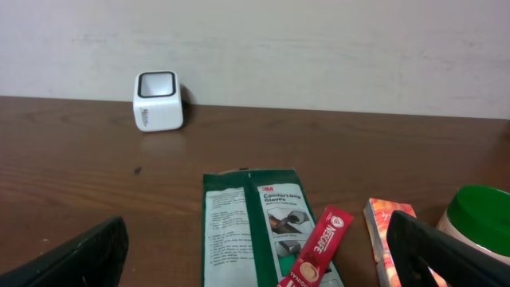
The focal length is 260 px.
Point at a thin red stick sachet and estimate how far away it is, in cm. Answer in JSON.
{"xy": [315, 255], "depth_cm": 25.6}
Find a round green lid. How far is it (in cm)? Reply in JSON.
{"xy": [479, 207], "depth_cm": 23.2}
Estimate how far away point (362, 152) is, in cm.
45.7
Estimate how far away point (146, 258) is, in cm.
27.2
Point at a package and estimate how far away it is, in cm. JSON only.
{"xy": [259, 219], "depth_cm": 30.1}
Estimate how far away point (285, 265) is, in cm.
25.3
